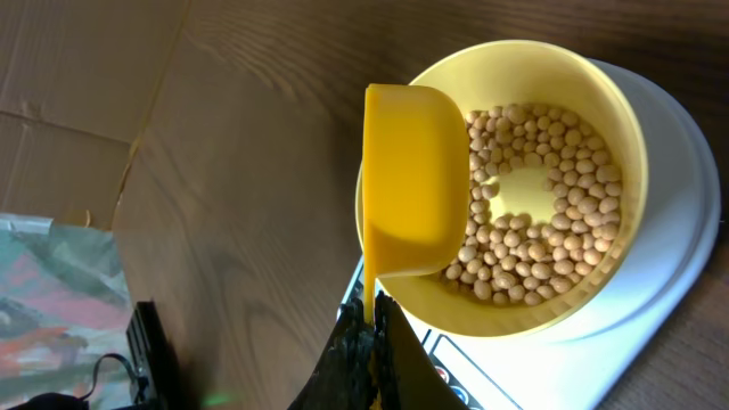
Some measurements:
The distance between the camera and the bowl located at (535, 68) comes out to 0.147 m.
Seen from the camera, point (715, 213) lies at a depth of 0.142 m.
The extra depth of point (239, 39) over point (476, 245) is 0.355 m.
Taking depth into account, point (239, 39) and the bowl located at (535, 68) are 0.492 m apart.
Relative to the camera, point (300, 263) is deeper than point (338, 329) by 0.265 m.
